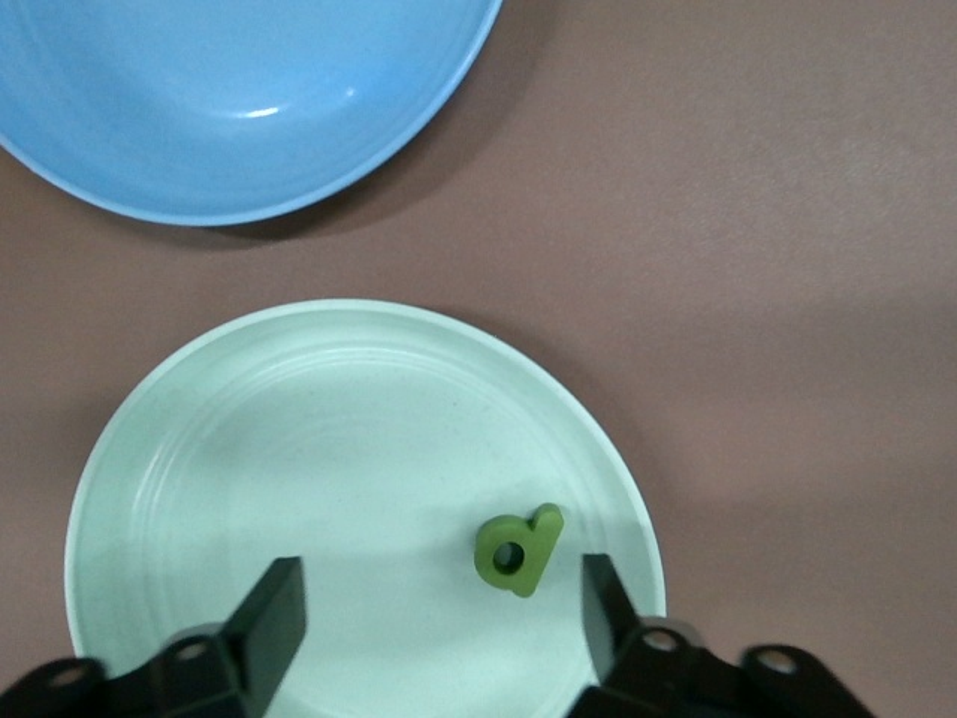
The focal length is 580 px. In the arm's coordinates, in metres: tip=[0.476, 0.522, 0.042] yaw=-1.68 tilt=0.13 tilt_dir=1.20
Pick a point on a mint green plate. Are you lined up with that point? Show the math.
Mint green plate: at (299, 449)
Going straight down, the gripper lands at: (464, 521)
Error right in the picture ~ -0.059 m
Error up in the picture ~ 0.025 m
Picture right, in the arm's axes = (cos(yaw), sin(yaw)) = (cos(-1.68), sin(-1.68)) = (-0.109, -0.994)
Picture up, in the arm's axes = (-sin(yaw), cos(yaw)) = (0.994, -0.109)
Move = error right * picture right + error up * picture up = -0.059 * (-0.109, -0.994) + 0.025 * (0.994, -0.109) = (0.031, 0.056) m
Goal = tip + move = (0.476, 0.522) + (0.031, 0.056) = (0.507, 0.578) m
Distance to move = sqrt(0.031**2 + 0.056**2) = 0.064 m
Lined up (within 0.02 m)? 0.064 >= 0.02, so no
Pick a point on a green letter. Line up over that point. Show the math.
Green letter: at (516, 549)
Going straight down, the gripper lands at: (464, 521)
Error right in the picture ~ 0.019 m
Error up in the picture ~ -0.009 m
Picture right, in the arm's axes = (cos(yaw), sin(yaw)) = (cos(-1.68), sin(-1.68)) = (-0.109, -0.994)
Picture up, in the arm's axes = (-sin(yaw), cos(yaw)) = (0.994, -0.109)
Move = error right * picture right + error up * picture up = 0.019 * (-0.109, -0.994) + (-0.009) * (0.994, -0.109) = (-0.011, -0.018) m
Goal = tip + move = (0.476, 0.522) + (-0.011, -0.018) = (0.465, 0.504) m
Distance to move = sqrt((-0.011)**2 + (-0.018)**2) = 0.021 m
Lined up to begin with (within 0.02 m)? 0.021 >= 0.02, so no
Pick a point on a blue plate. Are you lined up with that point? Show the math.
Blue plate: at (225, 90)
Going straight down, the gripper lands at: (464, 521)
Error right in the picture ~ -0.079 m
Error up in the picture ~ 0.150 m
Picture right, in the arm's axes = (cos(yaw), sin(yaw)) = (cos(-1.68), sin(-1.68)) = (-0.109, -0.994)
Picture up, in the arm's axes = (-sin(yaw), cos(yaw)) = (0.994, -0.109)
Move = error right * picture right + error up * picture up = -0.079 * (-0.109, -0.994) + 0.150 * (0.994, -0.109) = (0.158, 0.062) m
Goal = tip + move = (0.476, 0.522) + (0.158, 0.062) = (0.634, 0.584) m
Distance to move = sqrt(0.158**2 + 0.062**2) = 0.170 m
Lined up (within 0.02 m)? 0.170 >= 0.02, so no
